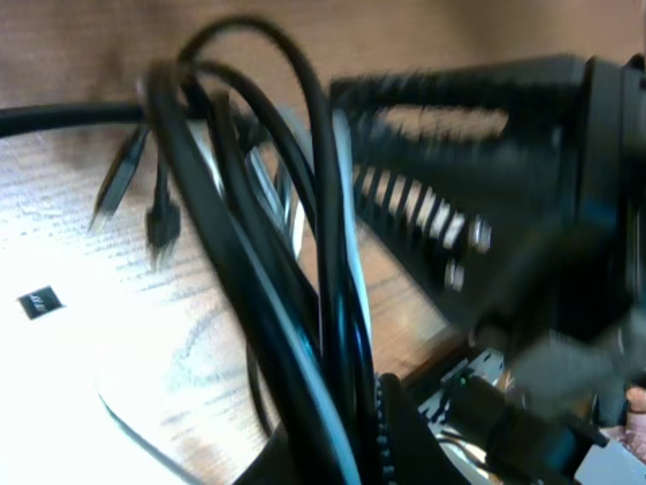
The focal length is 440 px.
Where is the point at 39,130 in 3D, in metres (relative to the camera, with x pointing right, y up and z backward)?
(-0.112, 0.045, -0.181)

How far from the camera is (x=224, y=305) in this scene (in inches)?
10.93

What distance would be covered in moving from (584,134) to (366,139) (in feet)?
0.186

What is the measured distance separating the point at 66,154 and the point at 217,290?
0.110m

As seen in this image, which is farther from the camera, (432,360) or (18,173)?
(432,360)

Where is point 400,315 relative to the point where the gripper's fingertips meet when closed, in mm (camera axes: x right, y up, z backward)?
(66, -35, -309)

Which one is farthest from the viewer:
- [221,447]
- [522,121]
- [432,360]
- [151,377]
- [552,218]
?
[432,360]

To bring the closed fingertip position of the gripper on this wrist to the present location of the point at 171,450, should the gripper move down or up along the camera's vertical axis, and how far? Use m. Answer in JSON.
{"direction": "down", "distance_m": 0.102}

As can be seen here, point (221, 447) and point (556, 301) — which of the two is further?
point (221, 447)

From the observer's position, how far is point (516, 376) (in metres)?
0.113

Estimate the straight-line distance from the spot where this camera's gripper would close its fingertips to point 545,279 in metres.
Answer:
0.053

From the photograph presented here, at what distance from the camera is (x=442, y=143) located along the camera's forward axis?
0.368 feet

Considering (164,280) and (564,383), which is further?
(164,280)

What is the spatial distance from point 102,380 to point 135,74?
6.31 inches

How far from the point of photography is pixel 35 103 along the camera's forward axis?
18.7cm

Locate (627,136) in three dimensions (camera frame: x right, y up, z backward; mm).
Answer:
(76, 26, -103)

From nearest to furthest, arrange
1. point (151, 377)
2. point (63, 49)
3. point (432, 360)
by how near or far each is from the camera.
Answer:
point (63, 49) < point (151, 377) < point (432, 360)

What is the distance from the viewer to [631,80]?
0.118 m

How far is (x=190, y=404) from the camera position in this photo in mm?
288

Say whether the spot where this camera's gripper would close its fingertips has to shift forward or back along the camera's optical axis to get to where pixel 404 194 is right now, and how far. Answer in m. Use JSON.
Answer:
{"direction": "forward", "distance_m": 0.024}

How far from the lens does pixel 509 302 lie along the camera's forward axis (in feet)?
0.365

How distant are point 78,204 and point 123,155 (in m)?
0.030

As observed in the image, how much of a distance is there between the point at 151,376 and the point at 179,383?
0.79 inches

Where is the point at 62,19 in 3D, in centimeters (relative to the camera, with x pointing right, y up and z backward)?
(-10.4, 8.9, -18.2)

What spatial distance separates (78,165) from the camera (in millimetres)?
203

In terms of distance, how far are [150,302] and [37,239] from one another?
0.211 ft

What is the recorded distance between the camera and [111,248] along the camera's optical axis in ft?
0.737
